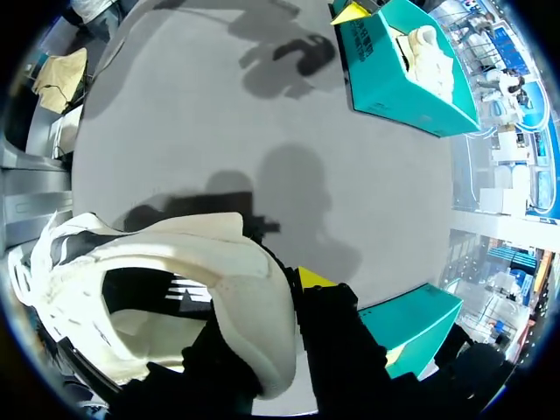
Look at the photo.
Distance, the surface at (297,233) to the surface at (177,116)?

approximately 0.278 meters

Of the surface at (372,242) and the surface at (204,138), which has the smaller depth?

the surface at (204,138)

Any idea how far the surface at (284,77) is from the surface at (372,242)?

approximately 0.342 meters

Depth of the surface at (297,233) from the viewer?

approximately 0.294 meters

